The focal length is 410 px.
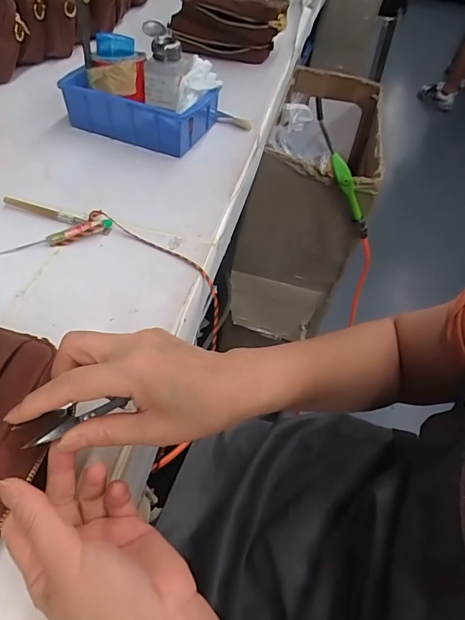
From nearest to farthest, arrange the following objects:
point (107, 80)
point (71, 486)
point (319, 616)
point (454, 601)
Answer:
point (454, 601), point (71, 486), point (319, 616), point (107, 80)

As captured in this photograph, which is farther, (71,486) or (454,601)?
(71,486)

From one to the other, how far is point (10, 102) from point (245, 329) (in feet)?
2.194

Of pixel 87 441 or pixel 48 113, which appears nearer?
pixel 87 441

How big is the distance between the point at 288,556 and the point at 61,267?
0.378 metres

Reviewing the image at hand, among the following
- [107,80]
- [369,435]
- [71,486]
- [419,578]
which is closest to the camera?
[419,578]

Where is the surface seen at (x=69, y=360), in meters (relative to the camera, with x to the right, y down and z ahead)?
(-0.104, 0.032, 0.266)

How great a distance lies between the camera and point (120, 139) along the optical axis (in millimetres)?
603

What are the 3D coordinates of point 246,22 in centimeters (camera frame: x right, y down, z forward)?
(2.5, -53.6, 77.4)

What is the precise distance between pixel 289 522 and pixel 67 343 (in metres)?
0.327

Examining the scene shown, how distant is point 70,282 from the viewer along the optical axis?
16.73 inches

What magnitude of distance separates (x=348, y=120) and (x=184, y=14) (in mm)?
448

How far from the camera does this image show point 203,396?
0.260m

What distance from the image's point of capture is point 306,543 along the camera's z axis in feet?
1.385

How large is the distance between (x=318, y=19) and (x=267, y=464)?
79.34 inches

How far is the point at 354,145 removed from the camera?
3.441 feet

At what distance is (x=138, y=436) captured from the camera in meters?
0.256

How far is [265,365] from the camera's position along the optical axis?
0.299 metres

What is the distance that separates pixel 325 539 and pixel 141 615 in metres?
0.266

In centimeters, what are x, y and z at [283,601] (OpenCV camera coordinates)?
(4.7, 27.3, 38.8)

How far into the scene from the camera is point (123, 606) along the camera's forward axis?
7.90 inches

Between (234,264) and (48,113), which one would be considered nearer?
(48,113)

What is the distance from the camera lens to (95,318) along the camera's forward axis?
1.310 ft
